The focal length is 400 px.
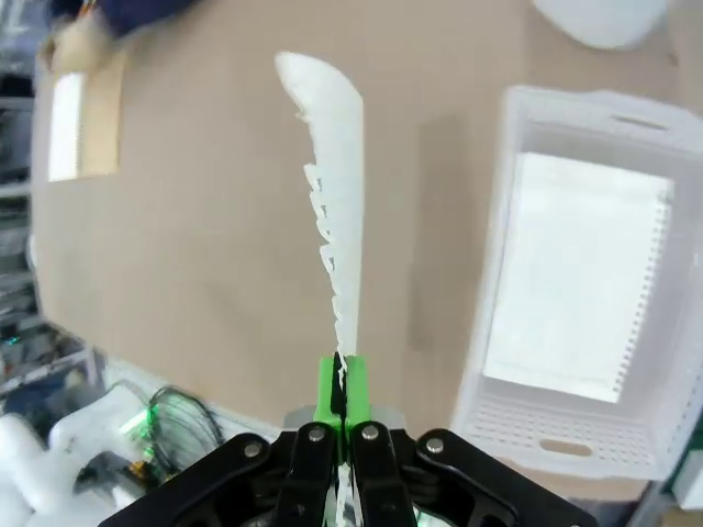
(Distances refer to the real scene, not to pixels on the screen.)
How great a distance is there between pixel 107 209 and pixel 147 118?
175 millimetres

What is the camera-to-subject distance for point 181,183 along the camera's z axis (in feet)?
1.570

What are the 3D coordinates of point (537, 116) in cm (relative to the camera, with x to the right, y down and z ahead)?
(15.7, -13.3, 29.7)

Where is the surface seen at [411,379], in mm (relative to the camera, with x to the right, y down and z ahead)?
(60, 108, 398)

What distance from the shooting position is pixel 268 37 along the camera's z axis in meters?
0.390

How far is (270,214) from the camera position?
16.95 inches

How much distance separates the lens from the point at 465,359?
371mm

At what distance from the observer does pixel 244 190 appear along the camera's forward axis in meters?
0.440

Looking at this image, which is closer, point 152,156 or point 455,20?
point 455,20

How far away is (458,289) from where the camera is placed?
0.361 meters

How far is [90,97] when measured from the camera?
0.544 m

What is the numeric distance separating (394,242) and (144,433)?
2.641 ft

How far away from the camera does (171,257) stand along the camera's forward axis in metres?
0.510

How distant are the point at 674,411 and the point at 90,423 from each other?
101.9 centimetres

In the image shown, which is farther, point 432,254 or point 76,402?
point 76,402

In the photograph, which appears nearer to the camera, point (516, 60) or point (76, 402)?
point (516, 60)

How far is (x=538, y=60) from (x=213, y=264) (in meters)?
0.423
